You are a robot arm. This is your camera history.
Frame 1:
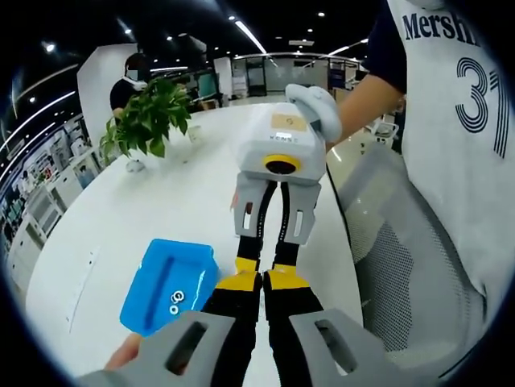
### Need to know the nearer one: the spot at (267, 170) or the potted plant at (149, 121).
The spot at (267, 170) is closer to the camera.

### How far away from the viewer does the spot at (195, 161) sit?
It's about 593 millimeters away.

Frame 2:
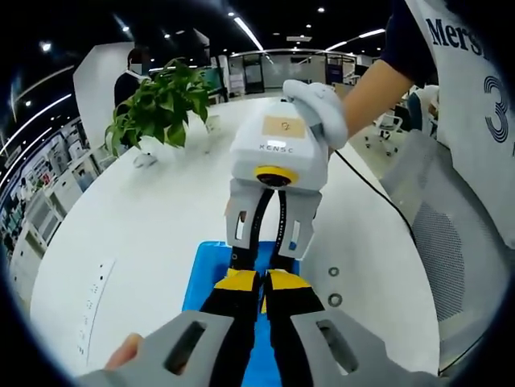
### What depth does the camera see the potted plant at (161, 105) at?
340 millimeters or so.

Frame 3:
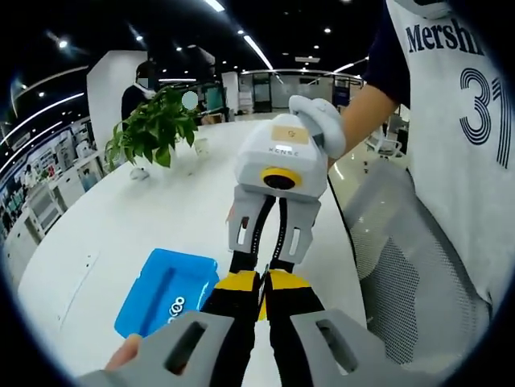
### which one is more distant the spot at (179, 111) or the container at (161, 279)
I think the spot at (179, 111).

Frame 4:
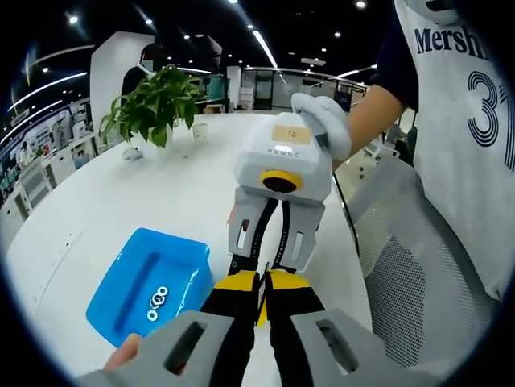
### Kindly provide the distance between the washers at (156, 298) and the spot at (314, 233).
My estimate is 212 millimeters.

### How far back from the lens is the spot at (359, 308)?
Maybe 165 millimeters.

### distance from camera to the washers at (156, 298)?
161 millimeters from the camera.

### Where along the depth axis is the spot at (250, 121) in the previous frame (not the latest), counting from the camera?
That's 1549 millimeters.

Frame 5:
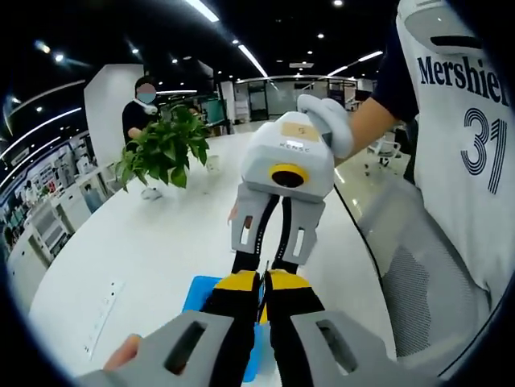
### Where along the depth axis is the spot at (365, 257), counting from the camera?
I'd say 304 millimeters.

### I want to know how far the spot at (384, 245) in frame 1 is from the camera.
Approximately 248 millimeters.

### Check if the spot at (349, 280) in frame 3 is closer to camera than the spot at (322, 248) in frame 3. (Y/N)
Y.

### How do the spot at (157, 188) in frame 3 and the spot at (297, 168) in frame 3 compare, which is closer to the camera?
The nearer one is the spot at (297, 168) in frame 3.

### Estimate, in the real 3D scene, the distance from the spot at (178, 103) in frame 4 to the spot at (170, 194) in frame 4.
Somewhere around 302 millimeters.

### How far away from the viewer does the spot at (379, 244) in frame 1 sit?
Its depth is about 259 millimeters.

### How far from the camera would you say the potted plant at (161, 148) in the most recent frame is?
445 millimeters.

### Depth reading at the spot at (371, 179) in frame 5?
Roughly 2016 millimeters from the viewpoint.

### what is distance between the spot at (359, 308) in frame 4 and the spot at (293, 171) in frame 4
They're about 217 millimeters apart.

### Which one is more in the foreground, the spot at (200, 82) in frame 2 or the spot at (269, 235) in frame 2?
That's the spot at (269, 235) in frame 2.

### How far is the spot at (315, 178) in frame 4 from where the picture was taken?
About 105 millimeters.

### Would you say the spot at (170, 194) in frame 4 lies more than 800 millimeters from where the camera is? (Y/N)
N.

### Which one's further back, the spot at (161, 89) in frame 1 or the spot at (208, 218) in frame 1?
The spot at (161, 89) in frame 1.

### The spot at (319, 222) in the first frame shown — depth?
Around 328 millimeters.

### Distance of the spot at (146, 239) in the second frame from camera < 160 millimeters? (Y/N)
N.

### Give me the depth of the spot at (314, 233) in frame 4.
The spot at (314, 233) in frame 4 sits about 145 millimeters away.

